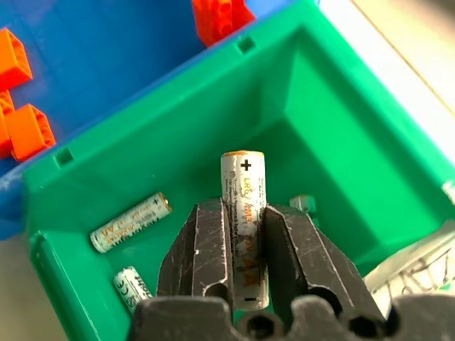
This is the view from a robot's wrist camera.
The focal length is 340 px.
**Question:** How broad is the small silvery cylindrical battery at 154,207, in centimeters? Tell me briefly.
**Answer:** I'd put it at 1.4 centimetres.

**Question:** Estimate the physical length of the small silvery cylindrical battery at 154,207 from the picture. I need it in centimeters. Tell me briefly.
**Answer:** I make the small silvery cylindrical battery at 154,207 about 5.4 centimetres.

